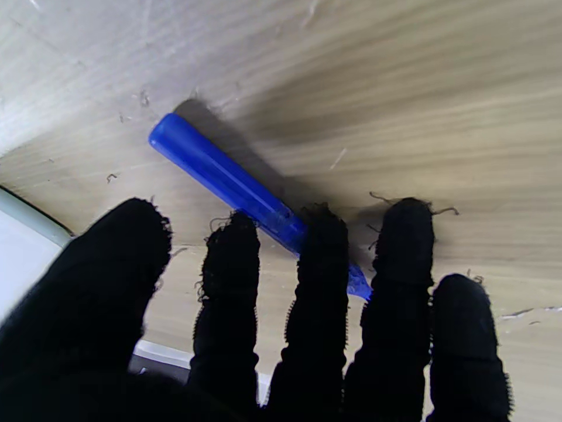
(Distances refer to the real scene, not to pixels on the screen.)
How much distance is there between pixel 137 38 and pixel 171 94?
18 mm

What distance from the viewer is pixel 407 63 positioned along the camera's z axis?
75 mm

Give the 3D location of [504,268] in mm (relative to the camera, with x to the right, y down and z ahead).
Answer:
(87, 22, 119)

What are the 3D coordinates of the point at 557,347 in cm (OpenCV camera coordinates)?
(14.2, 7.0, 15.4)

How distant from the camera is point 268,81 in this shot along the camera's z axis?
9.2cm

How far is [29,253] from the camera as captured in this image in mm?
242

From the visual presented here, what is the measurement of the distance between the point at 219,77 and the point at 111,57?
3.8 centimetres

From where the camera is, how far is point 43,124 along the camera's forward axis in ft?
0.499

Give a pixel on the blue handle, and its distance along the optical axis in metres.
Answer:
(221, 173), 0.115 metres

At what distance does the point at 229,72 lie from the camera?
0.094 metres

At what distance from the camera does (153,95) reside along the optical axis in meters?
0.113

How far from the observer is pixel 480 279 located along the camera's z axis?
0.130 meters

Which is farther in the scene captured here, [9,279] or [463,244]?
[9,279]

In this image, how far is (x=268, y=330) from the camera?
0.320 metres

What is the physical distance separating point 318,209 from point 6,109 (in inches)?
5.93

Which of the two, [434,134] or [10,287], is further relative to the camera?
[10,287]

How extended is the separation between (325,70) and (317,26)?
0.034 ft

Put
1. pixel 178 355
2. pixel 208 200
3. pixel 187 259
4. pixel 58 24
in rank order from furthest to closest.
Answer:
pixel 178 355, pixel 187 259, pixel 208 200, pixel 58 24
